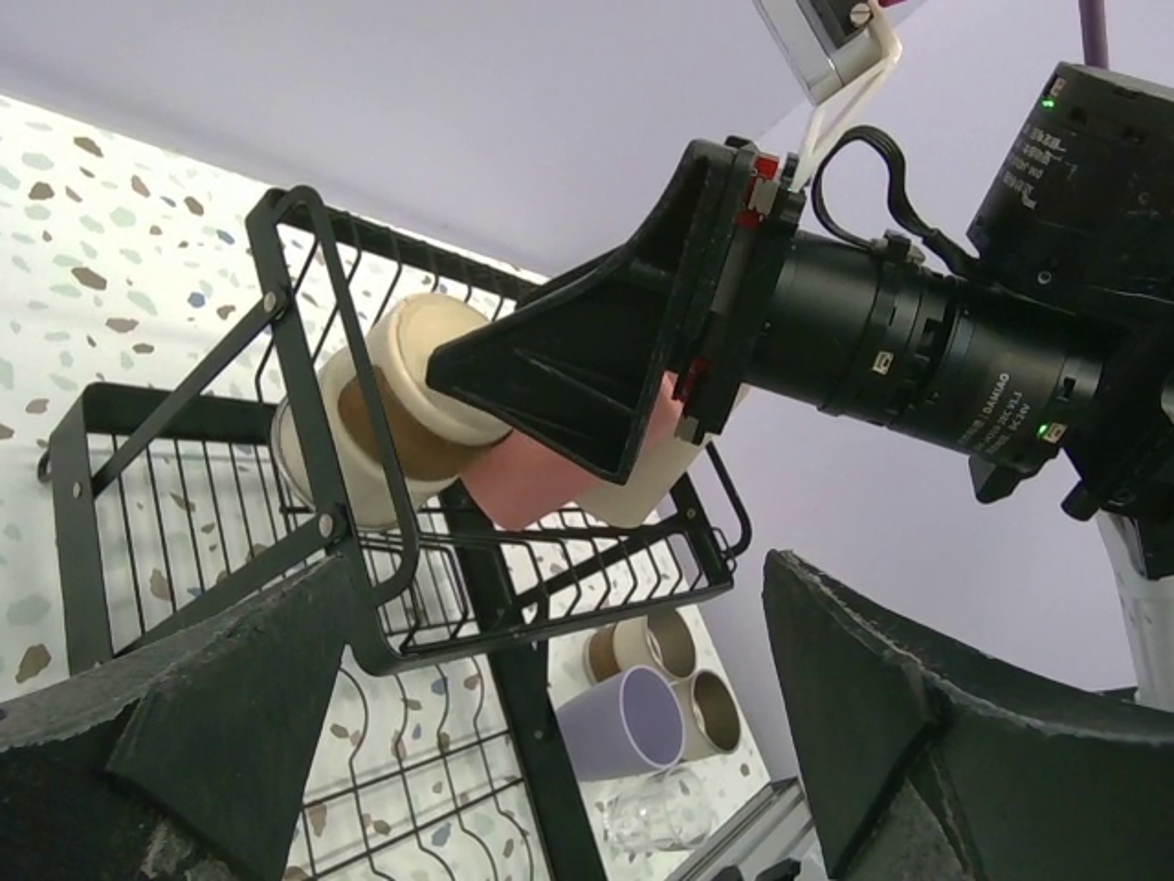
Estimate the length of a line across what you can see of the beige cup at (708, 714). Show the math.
True size ~ 7.8 cm
Endpoints: (702, 670), (714, 755)
Size in the image = sqrt((714 - 702)**2 + (755 - 670)**2) = 86 px
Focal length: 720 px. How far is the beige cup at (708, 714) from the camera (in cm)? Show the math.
Depth = focal length * true size / size in the image = 720 * 7.8 / 86 = 65.3 cm
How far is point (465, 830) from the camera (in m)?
0.498
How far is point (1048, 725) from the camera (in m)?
0.062
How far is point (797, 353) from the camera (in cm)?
23.2
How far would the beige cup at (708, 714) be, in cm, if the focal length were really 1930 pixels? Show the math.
Depth = focal length * true size / size in the image = 1930 * 7.8 / 86 = 175.0 cm
